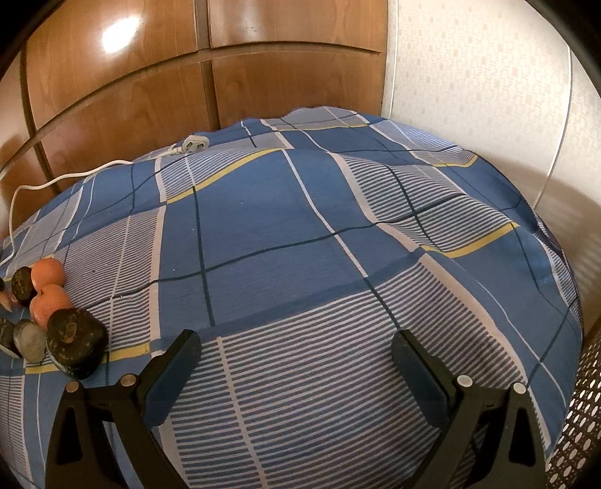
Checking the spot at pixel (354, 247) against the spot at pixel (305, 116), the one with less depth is the spot at pixel (354, 247).
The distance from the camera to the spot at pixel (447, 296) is 11.0 centimeters.
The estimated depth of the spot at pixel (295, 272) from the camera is 14.4 centimeters.
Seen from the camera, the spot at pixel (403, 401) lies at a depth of 8.8 centimeters.
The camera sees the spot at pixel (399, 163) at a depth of 25.8 centimeters.
